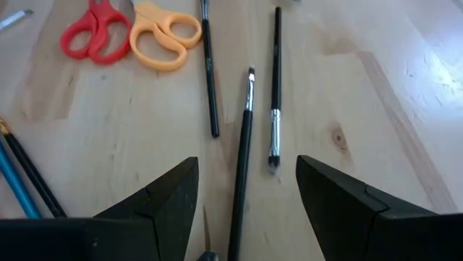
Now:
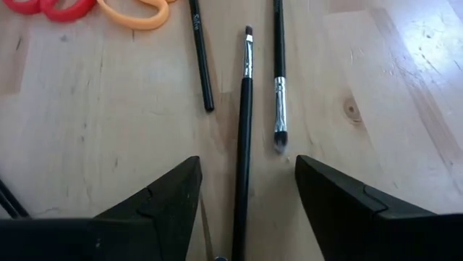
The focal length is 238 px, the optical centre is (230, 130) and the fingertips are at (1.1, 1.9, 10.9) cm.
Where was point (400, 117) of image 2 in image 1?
[383, 145]
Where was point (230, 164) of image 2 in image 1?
[230, 183]
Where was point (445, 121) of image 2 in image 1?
[425, 150]
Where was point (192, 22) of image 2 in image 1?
[205, 64]
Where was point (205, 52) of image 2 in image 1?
[214, 89]
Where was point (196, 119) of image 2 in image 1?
[204, 145]
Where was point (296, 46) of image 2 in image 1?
[291, 83]
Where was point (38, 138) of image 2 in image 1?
[79, 155]
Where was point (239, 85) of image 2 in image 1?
[241, 115]
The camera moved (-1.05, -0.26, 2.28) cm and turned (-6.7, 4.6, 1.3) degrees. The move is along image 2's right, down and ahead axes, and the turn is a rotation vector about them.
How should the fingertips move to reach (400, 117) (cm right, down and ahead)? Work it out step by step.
In image 1: (383, 145)
Lens distortion: small
Corrected for the turn = (383, 145) rotated by (6.7, -4.6, -1.3) degrees = (357, 114)
Shift in x = 357 - 400 = -43 px
Pixels from centre = 357 - 230 = 127 px
Depth = (focal length * move right - pixels from centre * move ahead) / shift = (238 * (-1.05) - 127 * 2.28) / (-43) = (-249.9 - 289.56) / (-43) = -539.46 / (-43) = 12.5 cm
Right of the camera = (x - centre x) * depth / focal length = (400 - 230) * 12.5 / 238 = 8.9 cm
Down from the camera = (y - centre y) * depth / focal length = (117 - 130) * 12.5 / 238 = -0.7 cm
From the fingertips = (right, down, depth) - fingertips = (8.9, -0.7, 12.5) - (1.1, 1.9, 10.9) = (7.8, -2.6, 1.6) cm
Would the fingertips close on that exact spot? no
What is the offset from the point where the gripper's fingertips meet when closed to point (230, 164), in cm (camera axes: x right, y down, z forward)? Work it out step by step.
In image 1: (230, 183)
Lens distortion: small
Corrected for the turn = (230, 183) rotated by (6.7, -4.6, -1.3) degrees = (212, 155)
Shift in x = 212 - 230 = -18 px
Pixels from centre = 212 - 230 = -18 px
Depth = (focal length * move right - pixels from centre * move ahead) / shift = (238 * (-1.05) - (-18) * 2.28) / (-18) = (-249.9 - (-41.04)) / (-18) = -208.86 / (-18) = 11.6 cm
Right of the camera = (x - centre x) * depth / focal length = (230 - 230) * 11.6 / 238 = 0.0 cm
Down from the camera = (y - centre y) * depth / focal length = (164 - 130) * 11.6 / 238 = 1.7 cm
From the fingertips = (right, down, depth) - fingertips = (0.0, 1.7, 11.6) - (1.1, 1.9, 10.9) = (-1.1, -0.2, 0.7) cm
Would the fingertips close on that exact spot? maybe
